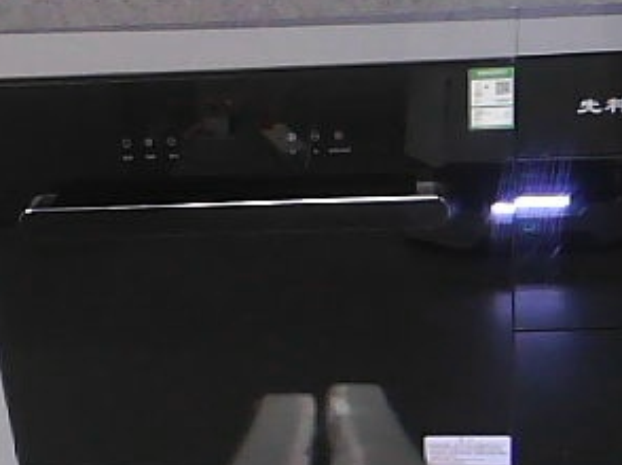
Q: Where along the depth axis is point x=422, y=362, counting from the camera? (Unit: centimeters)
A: 117.4 centimeters
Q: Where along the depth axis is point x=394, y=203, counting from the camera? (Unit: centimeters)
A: 105.9 centimeters
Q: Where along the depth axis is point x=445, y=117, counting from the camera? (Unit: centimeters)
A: 105.3 centimeters
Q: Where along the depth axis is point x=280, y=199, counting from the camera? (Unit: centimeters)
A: 107.8 centimeters
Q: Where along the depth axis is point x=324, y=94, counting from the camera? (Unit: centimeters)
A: 104.9 centimeters
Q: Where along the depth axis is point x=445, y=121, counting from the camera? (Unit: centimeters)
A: 105.4 centimeters
